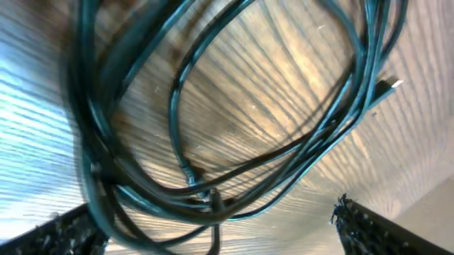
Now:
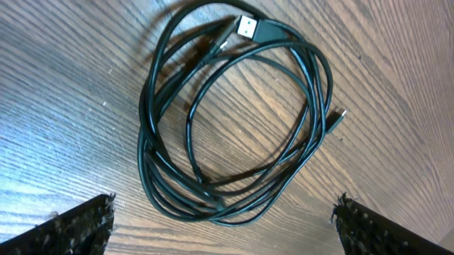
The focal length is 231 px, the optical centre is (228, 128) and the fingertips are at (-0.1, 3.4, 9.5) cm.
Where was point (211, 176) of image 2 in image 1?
[206, 167]
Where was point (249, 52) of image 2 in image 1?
out of view
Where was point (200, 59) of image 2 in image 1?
out of view
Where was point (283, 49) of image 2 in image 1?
out of view
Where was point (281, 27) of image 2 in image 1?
out of view
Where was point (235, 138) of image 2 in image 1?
[244, 117]
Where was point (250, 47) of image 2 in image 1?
out of view
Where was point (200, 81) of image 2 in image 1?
[196, 25]
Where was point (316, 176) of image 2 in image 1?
[334, 155]
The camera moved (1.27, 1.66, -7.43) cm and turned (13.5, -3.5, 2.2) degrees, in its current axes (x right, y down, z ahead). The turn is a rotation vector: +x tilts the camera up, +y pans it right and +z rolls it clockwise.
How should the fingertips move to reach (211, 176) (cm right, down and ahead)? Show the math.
In image 1: (206, 167)
Lens distortion: small
Without the rotation = (206, 167) rotated by (-13.5, 3.5, -2.2) degrees = (222, 227)
Parallax in y = 227 − 176 = 51 px
Pixels from centre = 227 − 128 = 99 px
Depth = (focal length × move down − pixels from centre × move ahead) ÷ parallax = (231 × 1.66 − 99 × (-7.43)) ÷ 51 = (383.46 − (-735.57)) ÷ 51 = 1119.03 ÷ 51 = 21.9 cm
Right of the camera = (x − centre x) × depth ÷ focal length = (211 − 228) × 21.9 ÷ 231 = -1.6 cm
Down from the camera = (y − centre y) × depth ÷ focal length = (176 − 128) × 21.9 ÷ 231 = 4.6 cm
From the fingertips = (right, down, depth) − fingertips = (-1.6, 4.6, 21.9) − (-0.1, 3.4, 9.5) = (-1.5, 1.2, 12.4) cm
Is that point where the fingertips would close? no
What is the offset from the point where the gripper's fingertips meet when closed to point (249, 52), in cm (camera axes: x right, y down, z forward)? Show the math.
In image 1: out of view, so can't triangulate
Depth ≈ 17.7 cm
Right of the camera = (x − centre x) × depth ÷ focal length = (249 − 228) × 17.7 ÷ 231 = 1.6 cm
Down from the camera = (y − centre y) × depth ÷ focal length = (52 − 128) × 17.7 ÷ 231 = -5.8 cm
From the fingertips = (right, down, depth) − fingertips = (1.6, -5.8, 17.7) − (-0.1, 3.4, 9.5) = (1.7, -9.2, 8.2) cm
Is that point where the fingertips would close? no
